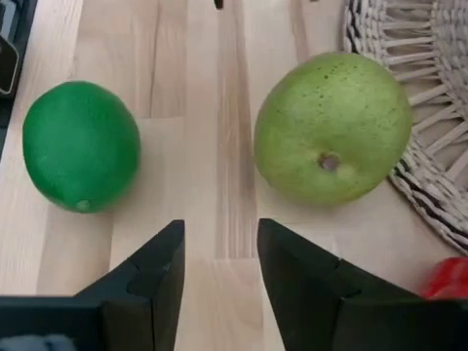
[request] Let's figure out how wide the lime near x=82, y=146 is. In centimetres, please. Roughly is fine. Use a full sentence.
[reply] The width of the lime near x=82, y=146 is 6 centimetres.
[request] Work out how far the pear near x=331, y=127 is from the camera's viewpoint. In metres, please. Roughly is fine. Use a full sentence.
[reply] The pear near x=331, y=127 appears at a camera distance of 0.14 metres.
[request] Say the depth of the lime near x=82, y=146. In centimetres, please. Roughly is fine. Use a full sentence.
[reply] Measured from the camera, the lime near x=82, y=146 is 16 centimetres away.
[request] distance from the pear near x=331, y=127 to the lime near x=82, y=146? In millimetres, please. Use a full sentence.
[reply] The straight-line distance between the pear near x=331, y=127 and the lime near x=82, y=146 is 122 millimetres.
